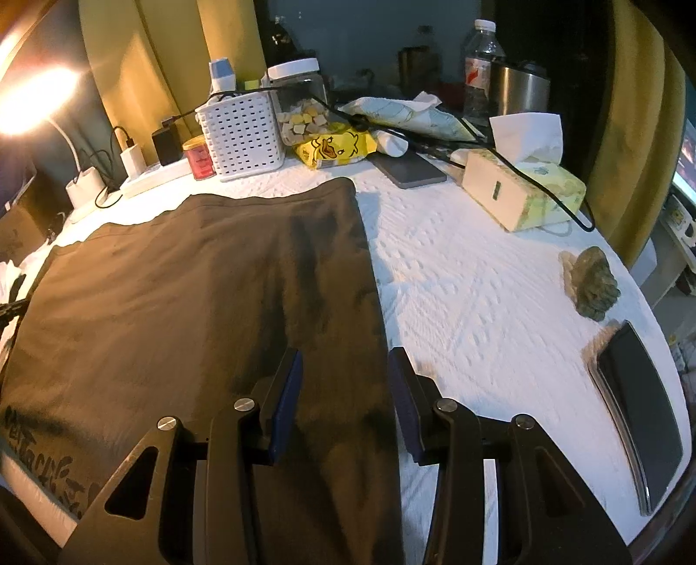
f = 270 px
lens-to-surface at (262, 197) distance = 27 cm
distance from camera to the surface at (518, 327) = 15 cm
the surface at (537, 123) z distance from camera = 17 cm
